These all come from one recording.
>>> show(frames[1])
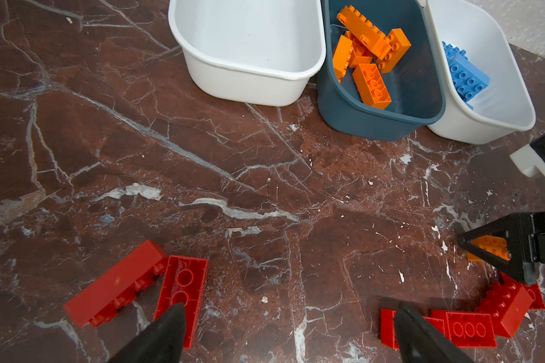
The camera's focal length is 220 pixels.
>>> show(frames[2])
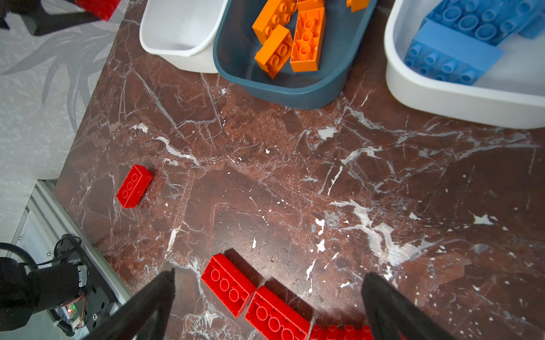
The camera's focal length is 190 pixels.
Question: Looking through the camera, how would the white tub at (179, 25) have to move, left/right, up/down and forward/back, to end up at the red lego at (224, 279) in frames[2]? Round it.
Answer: right: 0.11 m, then down: 0.37 m, then back: 0.11 m

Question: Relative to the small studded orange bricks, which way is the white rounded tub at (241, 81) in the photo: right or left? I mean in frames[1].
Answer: left

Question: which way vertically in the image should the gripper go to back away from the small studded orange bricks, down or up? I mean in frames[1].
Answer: down

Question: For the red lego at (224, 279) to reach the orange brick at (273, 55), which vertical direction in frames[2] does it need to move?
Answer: up

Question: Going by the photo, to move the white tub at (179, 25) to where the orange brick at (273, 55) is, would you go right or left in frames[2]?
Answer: right

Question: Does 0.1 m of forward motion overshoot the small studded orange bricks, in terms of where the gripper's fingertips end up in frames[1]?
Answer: no

